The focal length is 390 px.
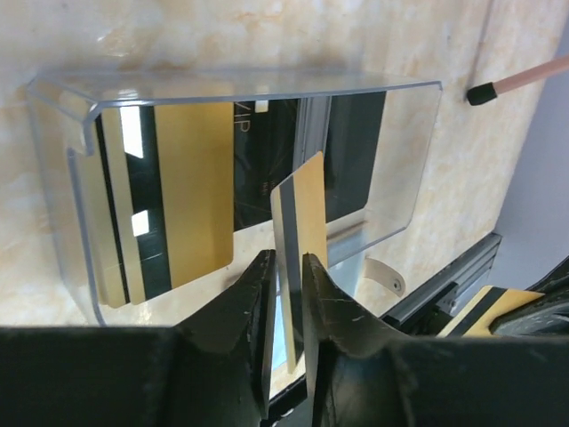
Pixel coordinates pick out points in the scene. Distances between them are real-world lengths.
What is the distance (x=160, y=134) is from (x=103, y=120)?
0.02 metres

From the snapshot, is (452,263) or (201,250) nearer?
(201,250)

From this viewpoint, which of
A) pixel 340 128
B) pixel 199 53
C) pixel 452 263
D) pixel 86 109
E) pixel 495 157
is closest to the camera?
pixel 86 109

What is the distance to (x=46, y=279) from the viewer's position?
0.17 meters

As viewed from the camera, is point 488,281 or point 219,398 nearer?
point 219,398

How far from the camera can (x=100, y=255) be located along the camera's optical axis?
0.480ft

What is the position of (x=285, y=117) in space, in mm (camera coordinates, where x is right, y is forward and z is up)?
(1, 221, 55)

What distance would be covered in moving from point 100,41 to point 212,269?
0.11 metres

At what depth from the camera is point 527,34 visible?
0.47 meters

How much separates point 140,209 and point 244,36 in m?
0.10

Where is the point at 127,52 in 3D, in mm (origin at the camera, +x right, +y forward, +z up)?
(-63, 154, 65)

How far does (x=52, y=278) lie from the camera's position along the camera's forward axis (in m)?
0.17

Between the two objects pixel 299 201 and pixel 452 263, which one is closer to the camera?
pixel 299 201

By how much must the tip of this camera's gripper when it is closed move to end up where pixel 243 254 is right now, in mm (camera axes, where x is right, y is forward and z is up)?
(-27, 98, -7)

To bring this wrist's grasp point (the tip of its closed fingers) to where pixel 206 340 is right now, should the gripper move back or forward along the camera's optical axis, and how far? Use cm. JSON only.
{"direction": "back", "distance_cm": 8.0}

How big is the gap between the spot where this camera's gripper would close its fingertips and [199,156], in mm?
57

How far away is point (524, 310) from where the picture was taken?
0.24 metres

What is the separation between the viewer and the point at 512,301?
23.9cm

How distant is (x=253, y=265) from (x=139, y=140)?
6.2cm

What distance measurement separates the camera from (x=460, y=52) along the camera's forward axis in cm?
35.7

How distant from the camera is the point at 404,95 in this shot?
12.40 inches

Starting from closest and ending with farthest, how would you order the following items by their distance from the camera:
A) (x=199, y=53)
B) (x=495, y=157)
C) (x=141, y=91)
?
(x=141, y=91), (x=199, y=53), (x=495, y=157)

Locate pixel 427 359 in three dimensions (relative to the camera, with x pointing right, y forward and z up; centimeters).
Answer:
(1.2, 3.1, -1.2)

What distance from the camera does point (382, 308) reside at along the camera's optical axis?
17.85 inches

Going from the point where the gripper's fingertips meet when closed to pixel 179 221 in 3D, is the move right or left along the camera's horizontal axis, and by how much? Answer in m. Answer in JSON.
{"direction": "left", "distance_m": 0.045}

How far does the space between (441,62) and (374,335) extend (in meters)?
0.33

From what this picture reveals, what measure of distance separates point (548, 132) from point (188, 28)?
0.69m
